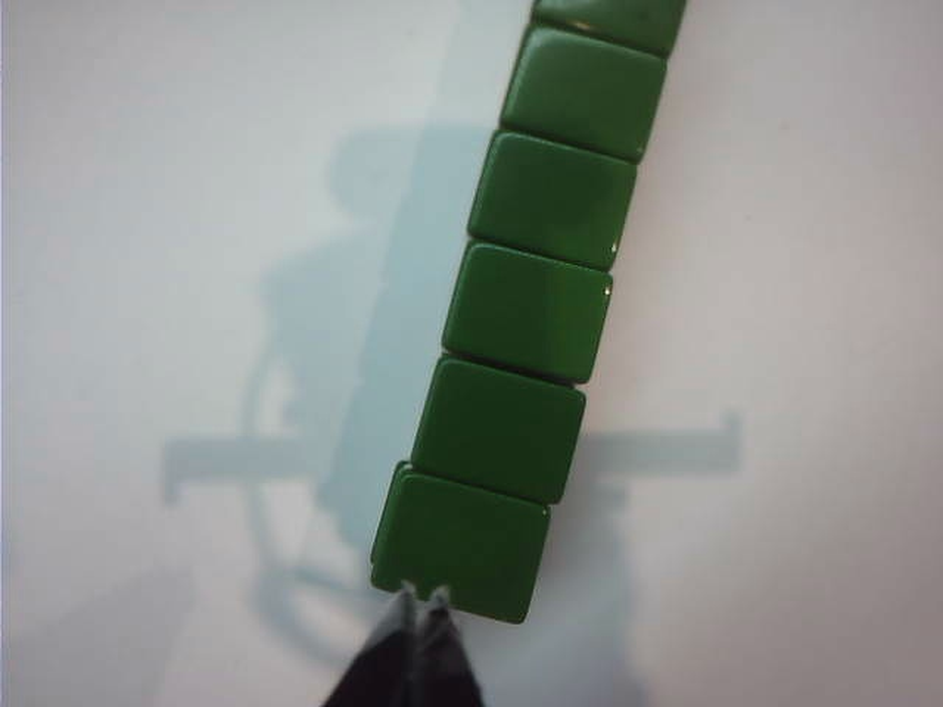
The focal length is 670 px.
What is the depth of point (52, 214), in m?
0.231
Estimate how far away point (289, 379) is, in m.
0.229
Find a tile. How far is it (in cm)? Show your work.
Position in the image: (551, 199)
Edge pixels: (479, 181), (625, 217)
Apparent size = √((625 − 479)² + (217 − 181)²) = 150 px
Real size ≈ 4.3 cm
Distance from the camera = focal length × real size ÷ apparent size = 670 × 4.3 ÷ 150 = 19.2 cm
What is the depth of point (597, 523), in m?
0.230
